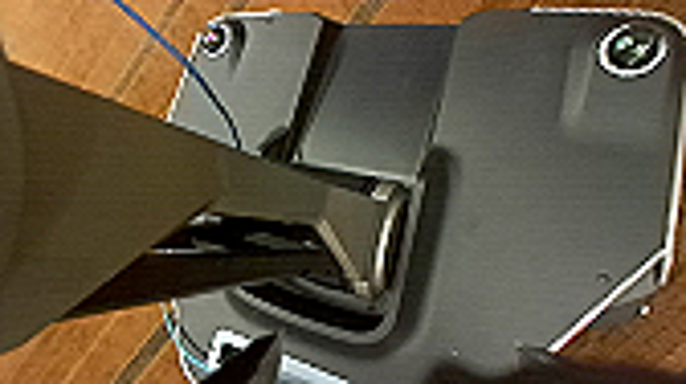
Input: How far back from the lens is the point at (283, 128)? (Unit: centimetres) Round it.
Output: about 49 cm
Input: From the camera, how far is the point at (345, 55)? (Unit: centimetres) Round it.
Output: about 52 cm
Input: Say how far the point at (287, 67) is from the point at (655, 38). (Unit: centimetres) Round it.
Output: about 41 cm
Input: what's the gap in depth from the point at (483, 300) to the point at (87, 42)
(Unit: centimetres) Round it.
Output: about 84 cm
Input: Need depth of the point at (287, 67) from the camera. (Unit: centimetres) Round it.
Output: about 51 cm
Input: Please estimate how far the point at (283, 128) lies from the point at (87, 42). (Unit: centimetres) Round it.
Output: about 111 cm
Input: Length of the straight line joining the point at (483, 300) and the point at (345, 55)? (Unit: centimetres) Round it.
Output: about 37 cm
